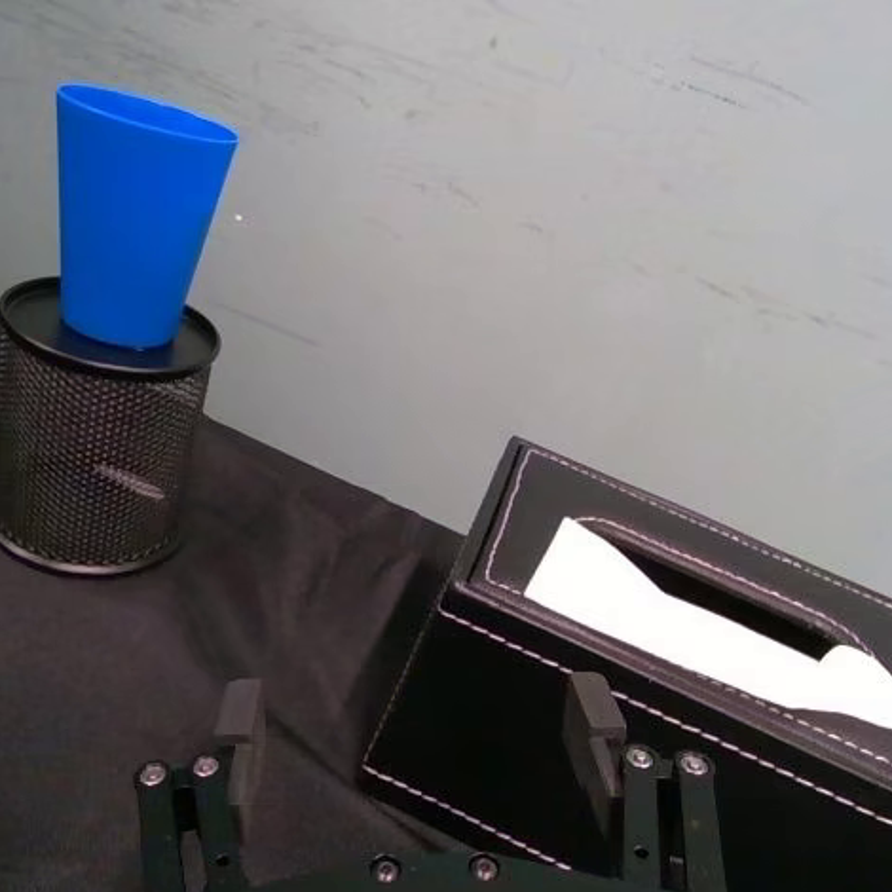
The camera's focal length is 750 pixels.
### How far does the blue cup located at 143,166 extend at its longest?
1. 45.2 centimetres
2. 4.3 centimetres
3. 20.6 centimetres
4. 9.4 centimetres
4

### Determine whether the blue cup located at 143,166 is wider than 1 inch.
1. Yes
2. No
1

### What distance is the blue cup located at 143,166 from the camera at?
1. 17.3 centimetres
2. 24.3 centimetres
2

